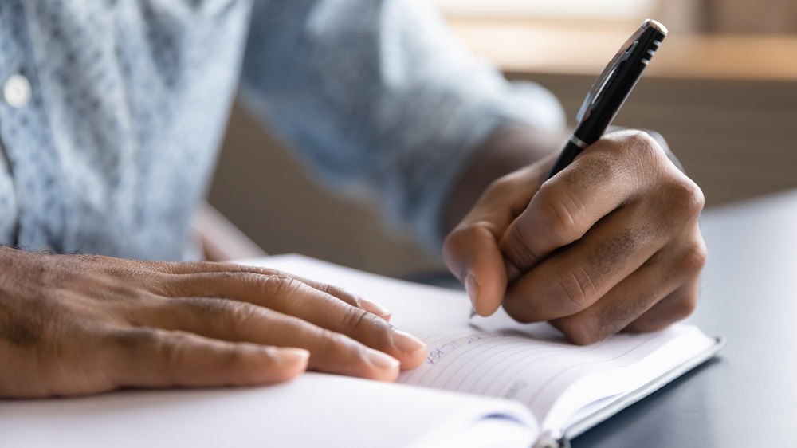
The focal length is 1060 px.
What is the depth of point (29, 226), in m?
0.457
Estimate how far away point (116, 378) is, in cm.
28.2
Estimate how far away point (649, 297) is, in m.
0.337
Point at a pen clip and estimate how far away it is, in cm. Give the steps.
Position in the image: (608, 73)
Endpoints: (576, 119), (649, 21)
Span in the image = √((649 − 576)² + (119 − 21)²) = 122 px
True span ≈ 4.0 cm
Depth = focal length × true span ÷ span in the image = 1060 × 4.0 ÷ 122 = 34.8 cm
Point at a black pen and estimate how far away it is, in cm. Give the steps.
Position in the image: (611, 91)
Endpoints: (547, 178), (657, 22)
Span in the image = √((657 − 547)² + (178 − 22)²) = 191 px
True span ≈ 6.2 cm
Depth = focal length × true span ÷ span in the image = 1060 × 6.2 ÷ 191 = 34.4 cm
